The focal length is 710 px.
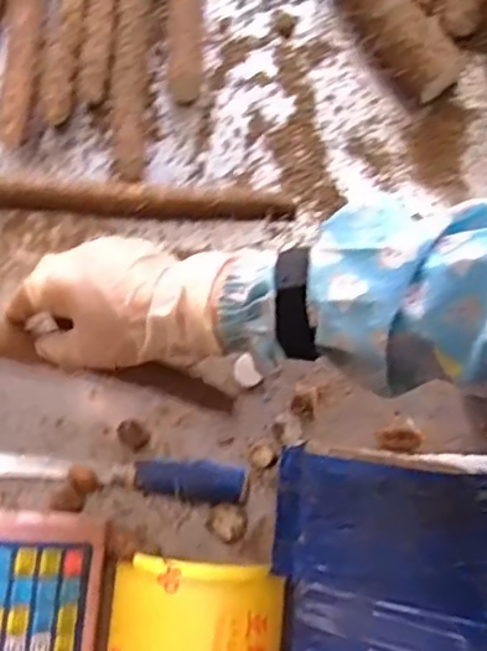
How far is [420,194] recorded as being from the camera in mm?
564

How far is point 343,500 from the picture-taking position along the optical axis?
446 millimetres

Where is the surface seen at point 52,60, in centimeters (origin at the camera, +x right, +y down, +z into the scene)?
(-15.2, -21.2, 57.7)

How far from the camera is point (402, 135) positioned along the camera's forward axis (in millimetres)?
575

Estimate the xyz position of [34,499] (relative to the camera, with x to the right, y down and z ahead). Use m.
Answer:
(-0.154, 0.128, 0.521)

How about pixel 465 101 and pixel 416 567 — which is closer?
pixel 416 567

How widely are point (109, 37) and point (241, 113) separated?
12.4 cm

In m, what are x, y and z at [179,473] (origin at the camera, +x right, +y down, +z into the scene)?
(-0.045, 0.102, 0.491)

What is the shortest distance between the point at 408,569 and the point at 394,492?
1.85 inches

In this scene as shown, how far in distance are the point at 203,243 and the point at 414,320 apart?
241 mm

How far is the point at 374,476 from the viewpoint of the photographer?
0.449m

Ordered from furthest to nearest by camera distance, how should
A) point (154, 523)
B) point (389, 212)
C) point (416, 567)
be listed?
point (154, 523), point (416, 567), point (389, 212)

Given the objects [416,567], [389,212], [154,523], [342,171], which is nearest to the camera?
[389,212]

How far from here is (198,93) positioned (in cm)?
59.2

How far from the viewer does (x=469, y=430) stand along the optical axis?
1.647ft

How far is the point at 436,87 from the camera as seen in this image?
0.555 metres

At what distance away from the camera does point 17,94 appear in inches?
22.27

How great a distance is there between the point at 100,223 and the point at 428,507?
0.322 meters

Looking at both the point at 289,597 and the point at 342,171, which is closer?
the point at 289,597

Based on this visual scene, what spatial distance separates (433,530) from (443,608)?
0.153 ft

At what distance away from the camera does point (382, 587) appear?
0.437 metres

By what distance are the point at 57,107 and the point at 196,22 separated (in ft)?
0.445

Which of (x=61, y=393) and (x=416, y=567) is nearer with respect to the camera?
(x=416, y=567)
